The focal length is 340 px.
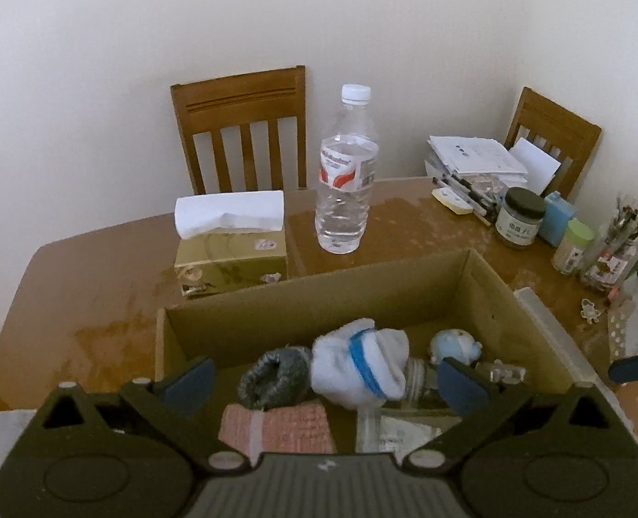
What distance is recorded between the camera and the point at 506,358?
27.9cm

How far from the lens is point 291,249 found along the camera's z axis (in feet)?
1.57

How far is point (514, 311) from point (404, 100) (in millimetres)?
1027

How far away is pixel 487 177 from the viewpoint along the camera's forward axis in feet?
2.11

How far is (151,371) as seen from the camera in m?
0.33

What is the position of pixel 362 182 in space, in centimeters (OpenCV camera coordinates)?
(5.1, -9.1, 39.7)

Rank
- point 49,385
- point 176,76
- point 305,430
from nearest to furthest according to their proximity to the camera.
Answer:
1. point 305,430
2. point 49,385
3. point 176,76

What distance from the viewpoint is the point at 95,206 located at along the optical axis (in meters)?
0.98

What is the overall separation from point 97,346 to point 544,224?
69.5 centimetres

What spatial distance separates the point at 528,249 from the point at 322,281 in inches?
15.92

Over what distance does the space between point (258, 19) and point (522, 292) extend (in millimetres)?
932

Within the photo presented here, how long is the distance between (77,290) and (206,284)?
0.23 meters

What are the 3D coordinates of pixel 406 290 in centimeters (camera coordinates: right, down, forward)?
(8.5, 3.0, 32.2)

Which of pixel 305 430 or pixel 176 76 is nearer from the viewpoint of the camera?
pixel 305 430

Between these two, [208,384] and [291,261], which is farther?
[291,261]

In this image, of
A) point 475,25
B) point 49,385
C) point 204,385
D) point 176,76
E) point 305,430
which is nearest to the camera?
point 204,385

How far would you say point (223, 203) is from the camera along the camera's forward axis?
38.8 cm

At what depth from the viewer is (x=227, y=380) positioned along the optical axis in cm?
31.5

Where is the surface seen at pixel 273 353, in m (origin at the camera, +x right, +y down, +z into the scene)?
(-0.035, 0.071, 0.251)

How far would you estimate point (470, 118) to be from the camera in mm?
1193

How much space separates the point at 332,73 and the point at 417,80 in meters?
0.31

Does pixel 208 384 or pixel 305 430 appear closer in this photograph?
pixel 208 384

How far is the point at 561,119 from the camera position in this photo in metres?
0.92
